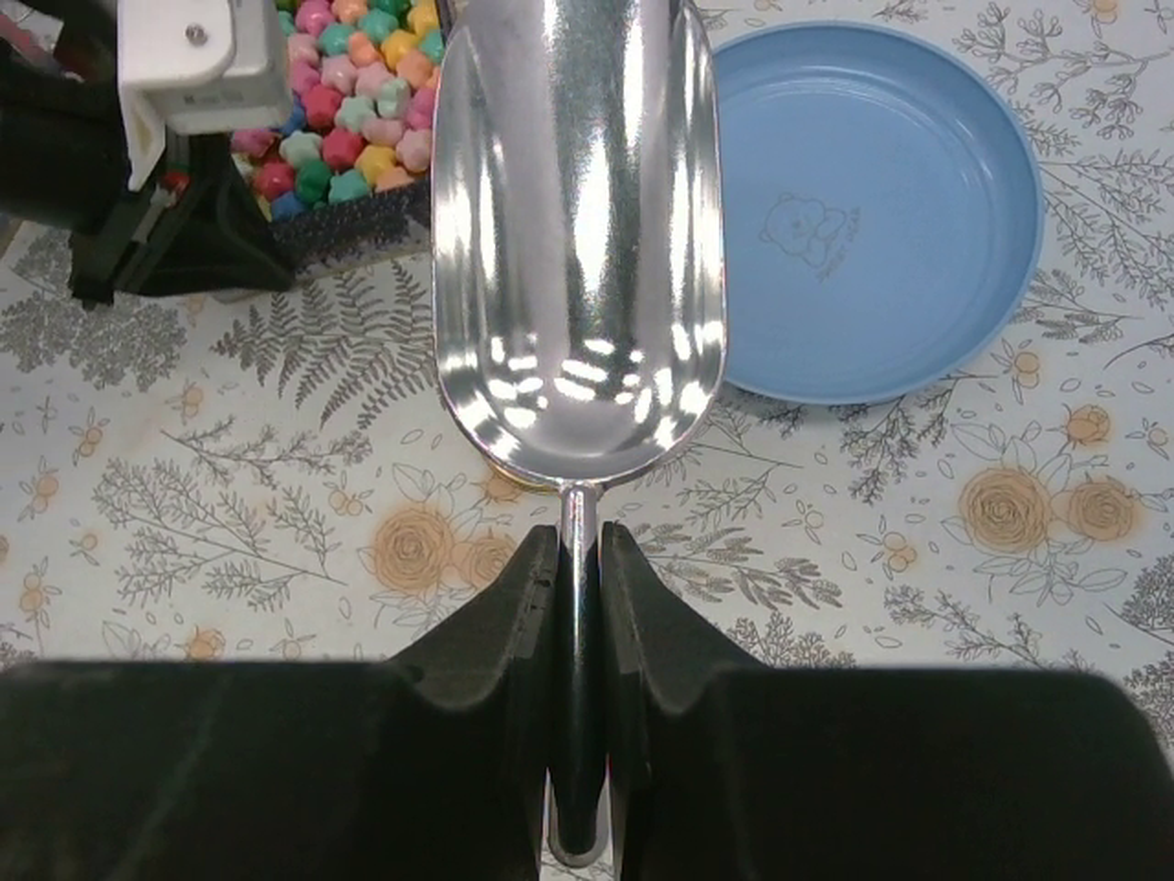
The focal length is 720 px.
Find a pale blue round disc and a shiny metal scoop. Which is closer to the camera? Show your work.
Pale blue round disc: at (883, 193), depth ≈ 35.7 cm
Shiny metal scoop: at (576, 182), depth ≈ 13.7 cm
Comparison: 13.7 < 35.7
Closer to the camera: shiny metal scoop
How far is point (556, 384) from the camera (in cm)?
13.8
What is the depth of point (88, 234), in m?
0.282
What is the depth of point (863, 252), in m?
0.353
